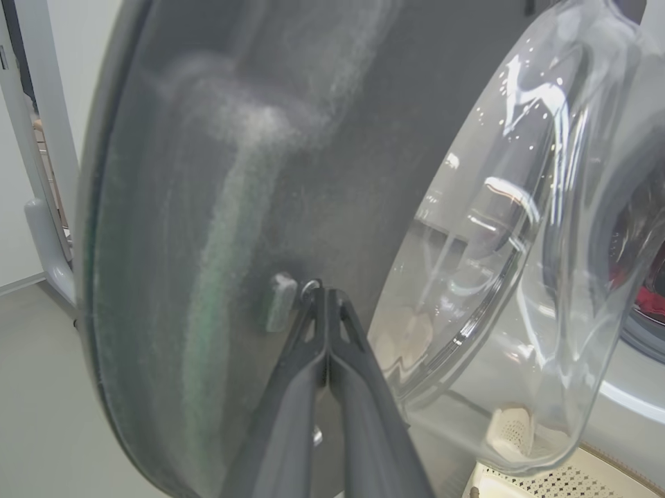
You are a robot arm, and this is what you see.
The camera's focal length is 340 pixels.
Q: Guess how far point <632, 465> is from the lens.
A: around 437 mm
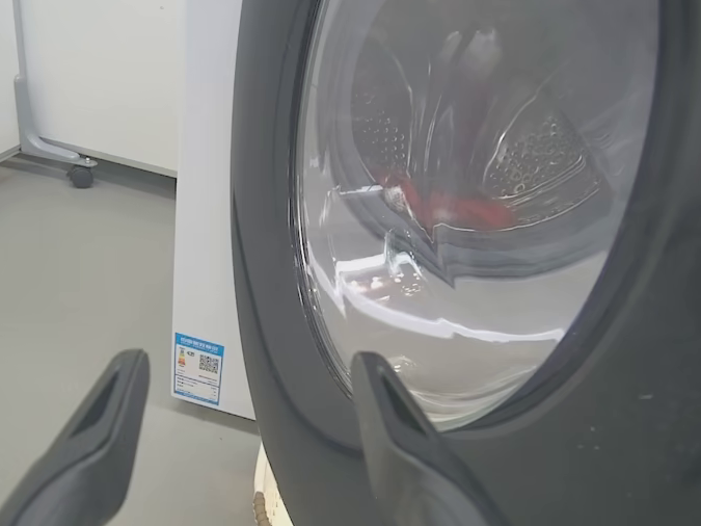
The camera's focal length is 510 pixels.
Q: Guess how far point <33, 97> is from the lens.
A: around 978 mm
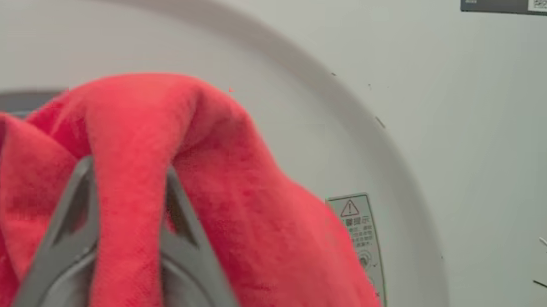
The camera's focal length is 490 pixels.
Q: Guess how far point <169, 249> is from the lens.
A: around 74 mm
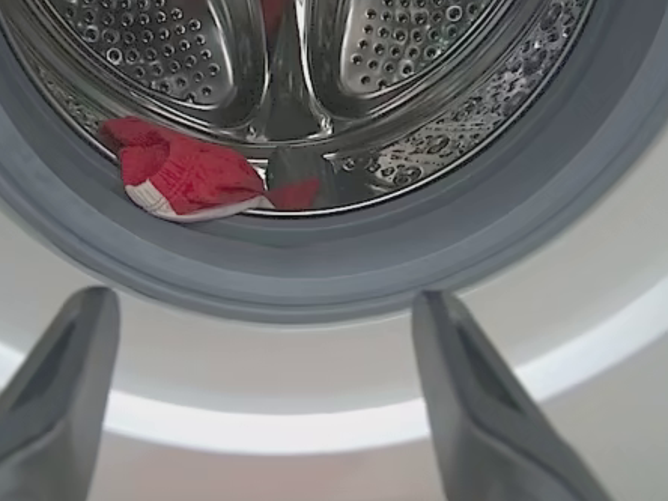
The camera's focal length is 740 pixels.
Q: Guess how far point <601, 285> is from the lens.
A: around 366 mm
